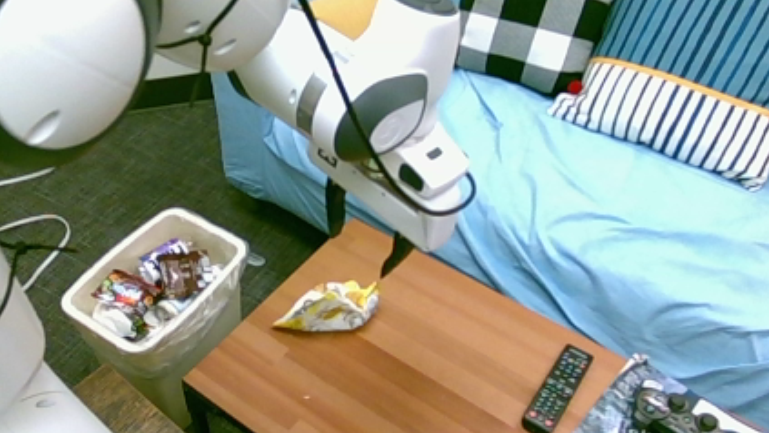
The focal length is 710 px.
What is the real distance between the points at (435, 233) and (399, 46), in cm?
21.5
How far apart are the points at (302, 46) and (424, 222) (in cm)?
23.6
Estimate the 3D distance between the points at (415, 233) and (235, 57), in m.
0.389
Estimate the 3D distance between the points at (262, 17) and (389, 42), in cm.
22.4
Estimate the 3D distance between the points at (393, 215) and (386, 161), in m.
0.084
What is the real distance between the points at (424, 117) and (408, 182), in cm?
6.7
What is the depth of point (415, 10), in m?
0.619
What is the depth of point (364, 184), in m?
0.805
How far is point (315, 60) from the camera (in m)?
0.622
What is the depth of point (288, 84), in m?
0.634
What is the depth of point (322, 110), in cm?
61.5
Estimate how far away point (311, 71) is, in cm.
62.0
